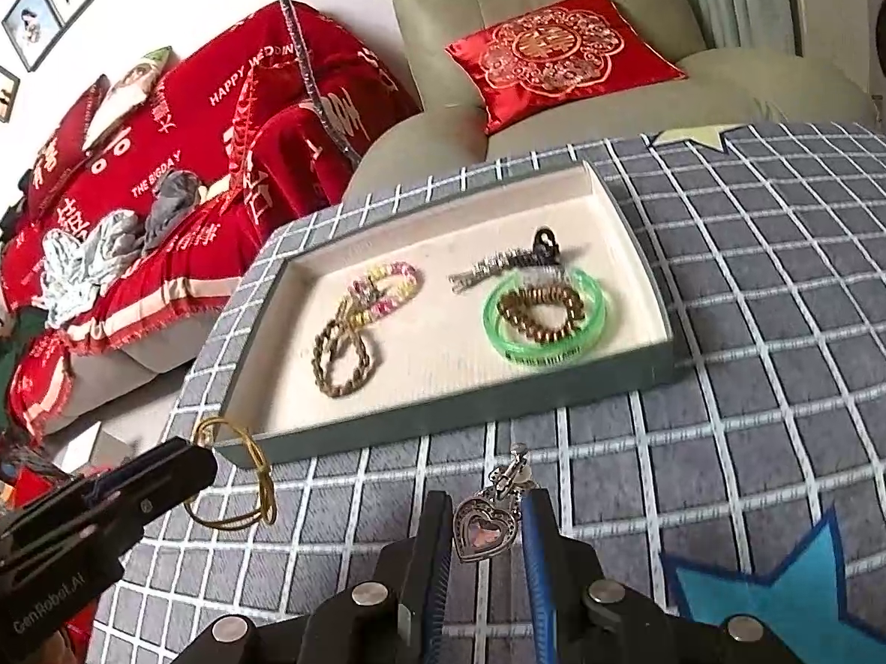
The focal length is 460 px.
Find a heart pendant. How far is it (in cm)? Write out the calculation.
Pixel: (485, 529)
Edge pixels: (483, 495), (488, 557)
Apparent span = √((488 − 483)² + (557 − 495)²) = 62 px
True span ≈ 1.8 cm
Distance from the camera = focal length × true span / apparent span = 460 × 1.8 / 62 = 13.4 cm
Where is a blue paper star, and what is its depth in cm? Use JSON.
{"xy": [797, 600], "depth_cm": 14.5}
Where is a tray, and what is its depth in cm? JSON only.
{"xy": [439, 377], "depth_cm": 28.2}
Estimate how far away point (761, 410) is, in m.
0.202
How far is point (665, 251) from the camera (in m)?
0.292
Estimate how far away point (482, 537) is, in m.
0.127
